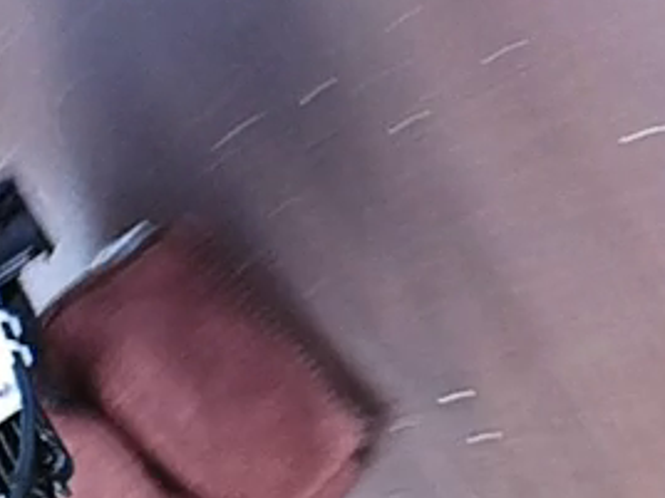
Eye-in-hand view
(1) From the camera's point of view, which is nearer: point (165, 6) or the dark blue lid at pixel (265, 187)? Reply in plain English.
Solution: I'd need a view that shows the dark blue lid, and this one doesn't.
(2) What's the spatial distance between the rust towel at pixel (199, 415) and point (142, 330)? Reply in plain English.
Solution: 46 mm or so.
